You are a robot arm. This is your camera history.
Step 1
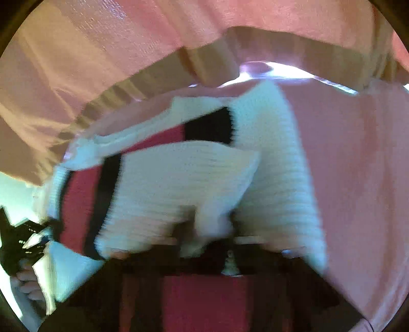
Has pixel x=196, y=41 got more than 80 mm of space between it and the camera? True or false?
true

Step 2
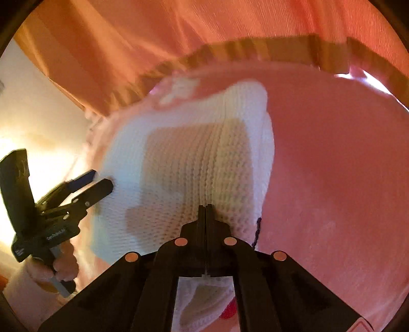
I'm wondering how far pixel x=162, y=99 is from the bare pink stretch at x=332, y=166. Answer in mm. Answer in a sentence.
The real-world distance between the bare pink stretch at x=332, y=166 and pixel x=162, y=99 is approximately 357 mm.

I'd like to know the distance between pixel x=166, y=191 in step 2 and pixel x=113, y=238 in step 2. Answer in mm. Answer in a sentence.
The segment joining pixel x=166, y=191 in step 2 and pixel x=113, y=238 in step 2 has a length of 93 mm.

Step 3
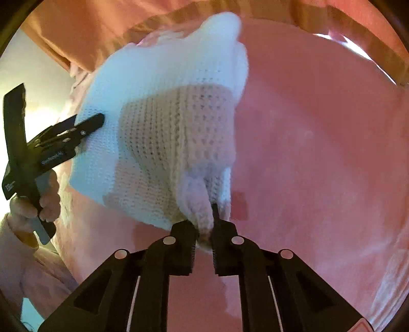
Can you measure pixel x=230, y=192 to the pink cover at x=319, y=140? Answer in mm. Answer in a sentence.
Pixel x=230, y=192 and the pink cover at x=319, y=140 sit about 104 mm from each other.

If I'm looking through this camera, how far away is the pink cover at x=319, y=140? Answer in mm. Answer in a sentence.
The range from the camera to the pink cover at x=319, y=140 is 124 mm.

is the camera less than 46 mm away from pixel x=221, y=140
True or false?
false

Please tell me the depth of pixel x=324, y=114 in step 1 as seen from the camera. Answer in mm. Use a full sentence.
The distance between the camera and pixel x=324, y=114 in step 1 comes out to 148 mm.

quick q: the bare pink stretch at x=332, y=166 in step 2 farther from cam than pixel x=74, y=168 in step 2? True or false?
false

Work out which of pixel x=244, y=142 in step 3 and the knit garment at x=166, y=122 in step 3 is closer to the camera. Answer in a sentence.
For pixel x=244, y=142 in step 3 versus the knit garment at x=166, y=122 in step 3, closer to the camera is the knit garment at x=166, y=122 in step 3.

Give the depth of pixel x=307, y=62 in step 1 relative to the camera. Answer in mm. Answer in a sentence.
By my estimate, pixel x=307, y=62 in step 1 is 149 mm from the camera.

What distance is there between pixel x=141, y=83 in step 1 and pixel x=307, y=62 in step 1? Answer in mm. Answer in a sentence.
The direct distance between pixel x=141, y=83 in step 1 and pixel x=307, y=62 in step 1 works out to 262 mm.

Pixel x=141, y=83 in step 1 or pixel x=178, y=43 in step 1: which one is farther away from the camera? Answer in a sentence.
Checking pixel x=141, y=83 in step 1 against pixel x=178, y=43 in step 1, the farther from the camera turns out to be pixel x=141, y=83 in step 1.

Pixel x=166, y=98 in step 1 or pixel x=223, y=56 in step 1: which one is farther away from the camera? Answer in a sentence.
Between pixel x=166, y=98 in step 1 and pixel x=223, y=56 in step 1, the more distant from the lens is pixel x=166, y=98 in step 1.

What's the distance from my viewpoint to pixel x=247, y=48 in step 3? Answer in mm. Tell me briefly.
Pixel x=247, y=48 in step 3 is at a depth of 186 mm.

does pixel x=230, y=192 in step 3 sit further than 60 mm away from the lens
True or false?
true

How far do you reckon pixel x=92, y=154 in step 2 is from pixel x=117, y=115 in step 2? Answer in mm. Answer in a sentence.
The direct distance between pixel x=92, y=154 in step 2 and pixel x=117, y=115 in step 2 works out to 144 mm.

